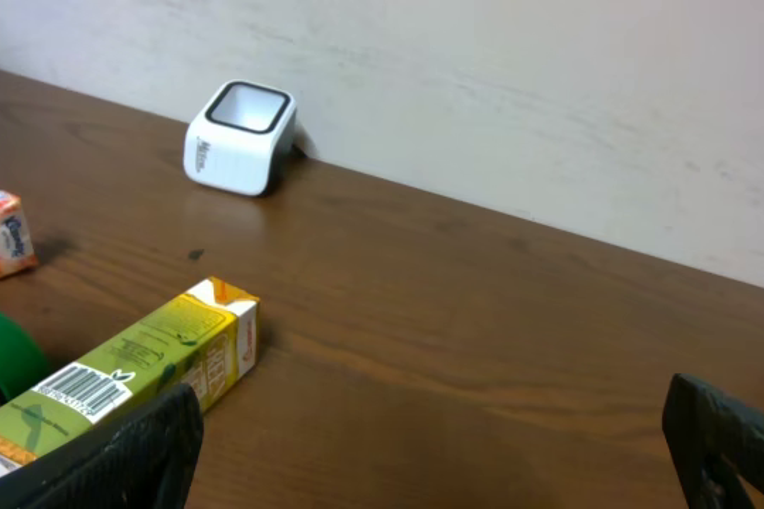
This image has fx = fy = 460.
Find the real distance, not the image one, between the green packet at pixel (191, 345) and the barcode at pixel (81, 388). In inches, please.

It comes to 1.9 inches.

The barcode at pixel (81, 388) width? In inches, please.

0.7 inches wide.

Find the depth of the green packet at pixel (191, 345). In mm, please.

It's about 231 millimetres away.

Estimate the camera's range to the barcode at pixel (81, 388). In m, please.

The camera is 0.196 metres from the barcode at pixel (81, 388).

